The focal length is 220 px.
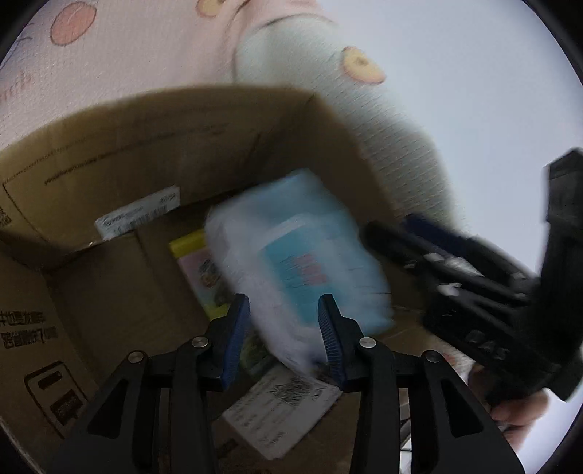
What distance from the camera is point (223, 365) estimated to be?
0.068 metres

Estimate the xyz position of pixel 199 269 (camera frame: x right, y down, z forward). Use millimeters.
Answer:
(-95, 29, 221)

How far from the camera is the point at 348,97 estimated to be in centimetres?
17.5

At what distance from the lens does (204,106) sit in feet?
0.378

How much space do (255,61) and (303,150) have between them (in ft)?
0.467

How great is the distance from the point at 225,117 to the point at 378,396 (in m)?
0.175

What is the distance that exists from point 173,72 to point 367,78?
0.263 meters

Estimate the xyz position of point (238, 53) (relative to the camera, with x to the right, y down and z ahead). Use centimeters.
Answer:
(-6.7, -24.3, 20.6)

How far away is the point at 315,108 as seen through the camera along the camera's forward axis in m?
0.168

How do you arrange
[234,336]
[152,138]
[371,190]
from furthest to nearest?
1. [371,190]
2. [152,138]
3. [234,336]

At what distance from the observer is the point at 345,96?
17.5 cm

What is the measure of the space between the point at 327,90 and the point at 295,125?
0.170 ft

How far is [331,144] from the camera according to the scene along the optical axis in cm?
17.7

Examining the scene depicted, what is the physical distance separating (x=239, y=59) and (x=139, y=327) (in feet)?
1.109

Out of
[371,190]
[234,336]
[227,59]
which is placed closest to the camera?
[234,336]

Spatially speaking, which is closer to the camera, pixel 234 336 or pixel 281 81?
pixel 234 336

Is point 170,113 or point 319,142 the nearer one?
point 170,113

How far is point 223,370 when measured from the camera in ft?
0.217

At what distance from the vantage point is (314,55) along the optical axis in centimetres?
17.1

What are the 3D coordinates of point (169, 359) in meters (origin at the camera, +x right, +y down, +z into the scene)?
(-0.046, 0.045, 0.068)

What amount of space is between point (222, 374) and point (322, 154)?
178 mm

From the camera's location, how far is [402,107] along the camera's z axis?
0.540 ft

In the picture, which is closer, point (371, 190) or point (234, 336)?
point (234, 336)
